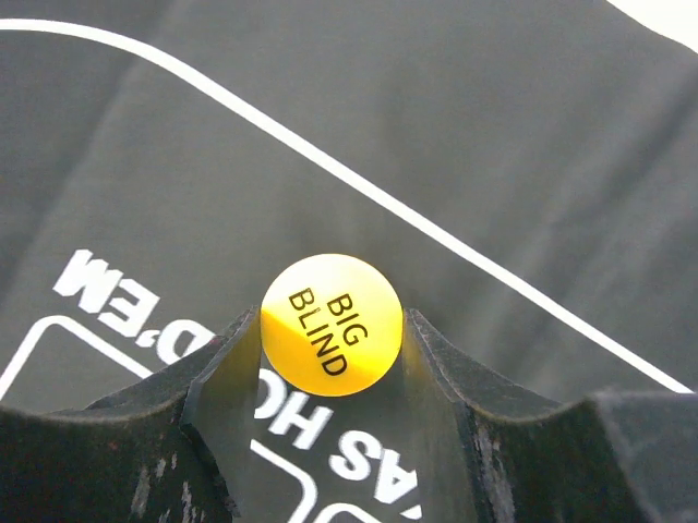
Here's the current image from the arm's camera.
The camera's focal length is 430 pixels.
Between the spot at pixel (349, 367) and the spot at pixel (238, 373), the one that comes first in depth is the spot at pixel (238, 373).
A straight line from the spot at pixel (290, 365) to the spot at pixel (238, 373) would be 6.1 cm long.
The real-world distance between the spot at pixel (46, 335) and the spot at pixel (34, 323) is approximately 0.8 cm.
